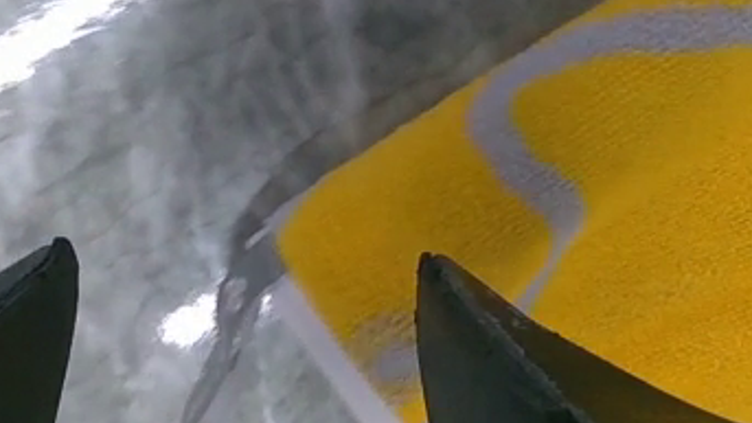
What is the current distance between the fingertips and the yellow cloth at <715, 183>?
Looks like 96 mm.
